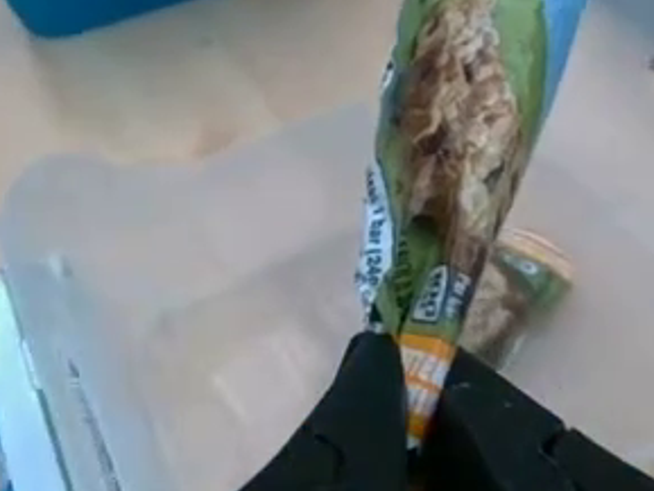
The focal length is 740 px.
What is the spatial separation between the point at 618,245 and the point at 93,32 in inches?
9.68

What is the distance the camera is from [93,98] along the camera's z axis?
12.35 inches

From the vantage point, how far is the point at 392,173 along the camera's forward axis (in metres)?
0.103

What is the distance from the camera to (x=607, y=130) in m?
0.285

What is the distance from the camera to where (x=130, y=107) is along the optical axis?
310 mm

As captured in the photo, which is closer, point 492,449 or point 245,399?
point 492,449

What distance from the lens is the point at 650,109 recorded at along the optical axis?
0.289 meters

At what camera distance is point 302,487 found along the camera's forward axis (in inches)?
2.45

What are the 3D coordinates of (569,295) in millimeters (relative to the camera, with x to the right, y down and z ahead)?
(82, 17, 246)

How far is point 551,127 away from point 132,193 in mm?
166

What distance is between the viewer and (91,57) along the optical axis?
32.8 centimetres

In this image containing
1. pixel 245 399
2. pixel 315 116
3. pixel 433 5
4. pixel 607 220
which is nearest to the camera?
pixel 433 5

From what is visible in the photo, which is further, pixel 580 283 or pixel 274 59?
pixel 274 59

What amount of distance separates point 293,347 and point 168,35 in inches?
6.69

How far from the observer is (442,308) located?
0.305 feet

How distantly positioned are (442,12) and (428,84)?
1.2cm

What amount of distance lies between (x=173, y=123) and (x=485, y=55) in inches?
8.72

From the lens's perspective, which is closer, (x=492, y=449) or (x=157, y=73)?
(x=492, y=449)

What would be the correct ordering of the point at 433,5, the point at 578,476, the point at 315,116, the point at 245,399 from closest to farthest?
the point at 578,476
the point at 433,5
the point at 245,399
the point at 315,116

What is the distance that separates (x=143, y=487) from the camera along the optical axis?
22.0 centimetres

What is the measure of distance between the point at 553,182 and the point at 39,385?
0.190m

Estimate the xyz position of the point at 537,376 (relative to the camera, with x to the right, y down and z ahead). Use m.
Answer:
(0.067, 0.041, 0.231)

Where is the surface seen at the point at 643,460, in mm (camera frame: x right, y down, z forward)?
(92, 62, 211)
